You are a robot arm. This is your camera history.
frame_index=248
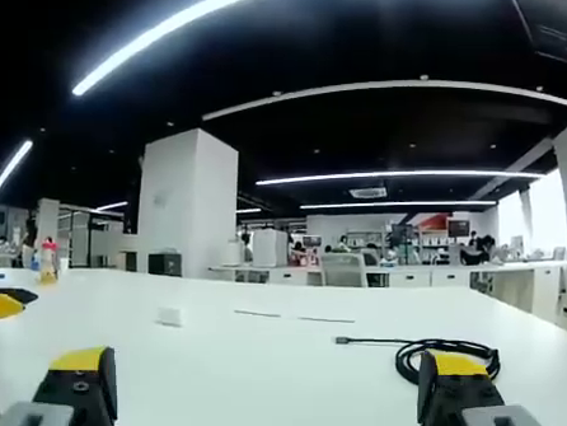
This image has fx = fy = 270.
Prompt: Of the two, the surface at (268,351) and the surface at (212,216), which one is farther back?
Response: The surface at (212,216).

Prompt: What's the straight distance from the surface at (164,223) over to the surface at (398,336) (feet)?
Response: 11.2 ft.

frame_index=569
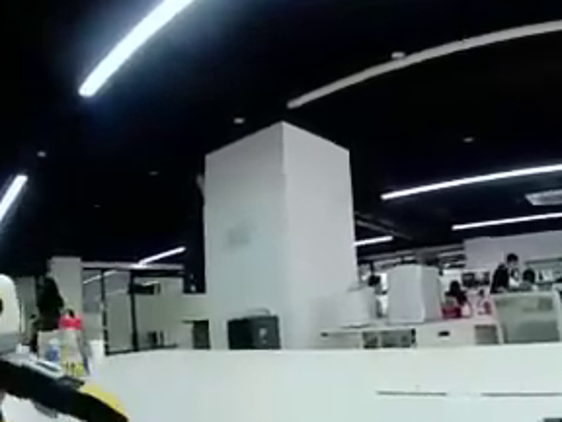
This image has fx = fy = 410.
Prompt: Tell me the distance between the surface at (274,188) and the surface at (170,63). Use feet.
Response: 4.6 ft.

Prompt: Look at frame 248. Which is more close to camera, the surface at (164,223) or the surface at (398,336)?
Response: The surface at (398,336).

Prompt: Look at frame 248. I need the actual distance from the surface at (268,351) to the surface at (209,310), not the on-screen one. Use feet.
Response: 1.1 ft.

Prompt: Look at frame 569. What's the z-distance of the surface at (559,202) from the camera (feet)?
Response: 14.5 ft.

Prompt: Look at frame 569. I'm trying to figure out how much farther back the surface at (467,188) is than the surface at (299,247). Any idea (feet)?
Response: 4.3 ft.

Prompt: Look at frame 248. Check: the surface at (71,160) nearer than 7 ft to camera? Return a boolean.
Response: False

